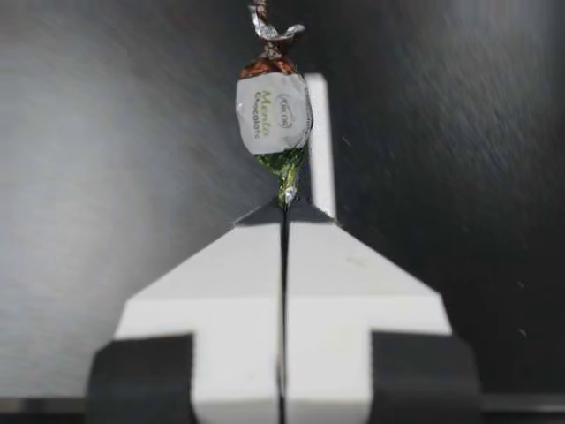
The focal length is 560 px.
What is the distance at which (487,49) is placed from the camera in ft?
0.948

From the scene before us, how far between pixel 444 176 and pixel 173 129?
14.2cm

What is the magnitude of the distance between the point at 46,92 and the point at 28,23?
1.61 inches

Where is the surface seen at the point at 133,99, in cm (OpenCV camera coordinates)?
(-7.8, -6.4, 29.9)

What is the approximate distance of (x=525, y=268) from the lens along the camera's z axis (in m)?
0.277

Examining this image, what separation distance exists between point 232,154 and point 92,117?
0.257 ft

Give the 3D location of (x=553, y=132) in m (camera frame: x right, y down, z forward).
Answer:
(0.137, -0.044, 0.282)

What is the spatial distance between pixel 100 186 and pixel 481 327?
0.675 ft

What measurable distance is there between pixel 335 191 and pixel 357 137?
30 millimetres

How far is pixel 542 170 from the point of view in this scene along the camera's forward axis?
28.1cm

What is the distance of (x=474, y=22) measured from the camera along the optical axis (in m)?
0.291

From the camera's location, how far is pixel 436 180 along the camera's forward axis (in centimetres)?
28.4

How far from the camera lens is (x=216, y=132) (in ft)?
0.963

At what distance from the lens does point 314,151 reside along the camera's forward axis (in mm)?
289

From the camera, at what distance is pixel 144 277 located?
0.288 meters

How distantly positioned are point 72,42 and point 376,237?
19.3cm

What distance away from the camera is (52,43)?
1.002 ft

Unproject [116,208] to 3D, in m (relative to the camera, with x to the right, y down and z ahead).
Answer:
(-0.085, -0.006, 0.292)
